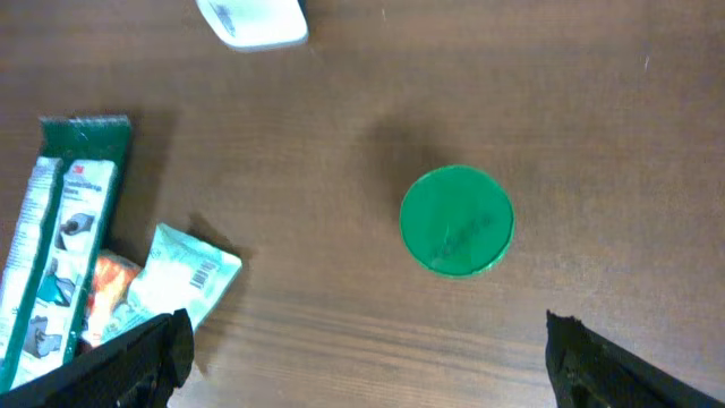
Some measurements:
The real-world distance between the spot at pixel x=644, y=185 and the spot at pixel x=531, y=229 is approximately 9 cm.
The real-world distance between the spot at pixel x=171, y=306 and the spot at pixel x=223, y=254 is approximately 6 cm.
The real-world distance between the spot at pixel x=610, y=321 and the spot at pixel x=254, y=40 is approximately 38 cm.
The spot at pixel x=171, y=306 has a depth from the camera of 30 cm.
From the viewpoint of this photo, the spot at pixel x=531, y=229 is 28 cm away.
